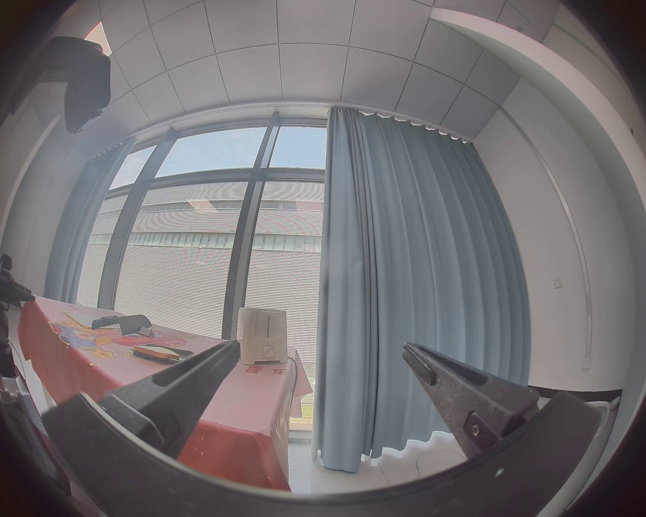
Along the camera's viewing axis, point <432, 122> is 1483mm out.
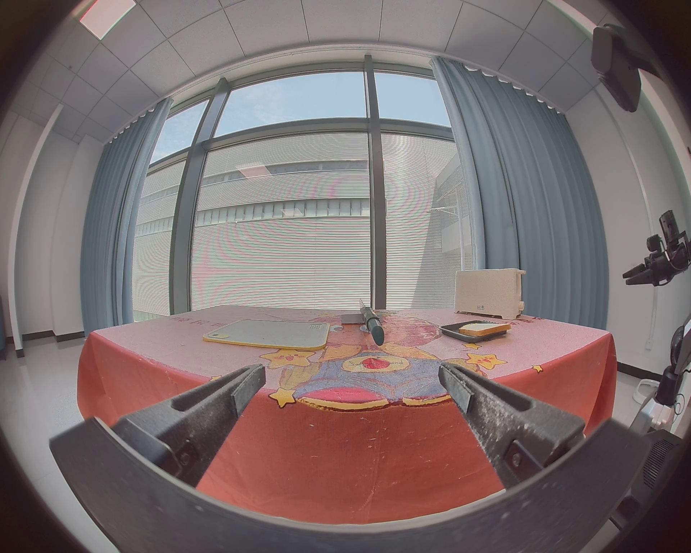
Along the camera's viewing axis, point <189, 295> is 1193mm out.
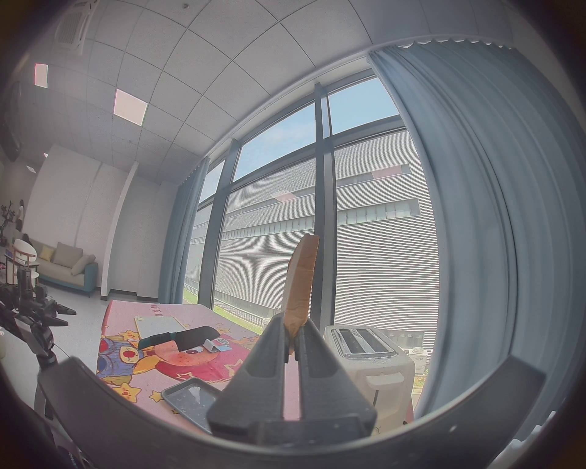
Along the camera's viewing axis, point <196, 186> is 2276mm out.
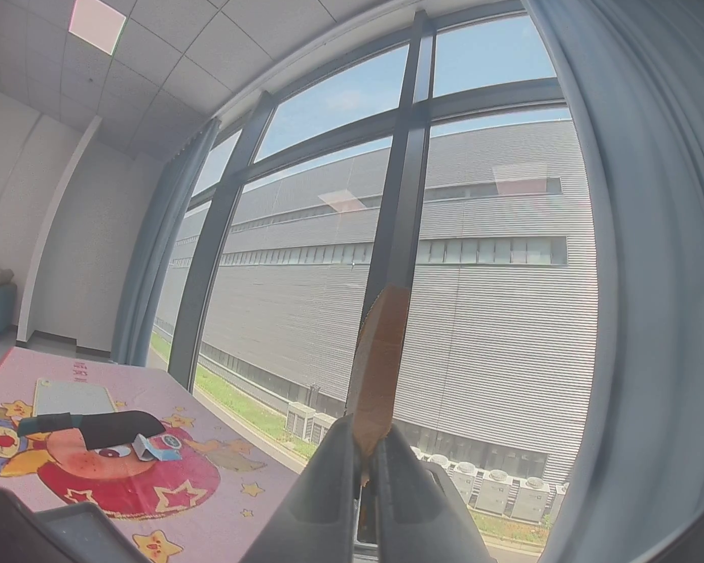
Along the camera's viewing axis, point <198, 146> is 2207mm out.
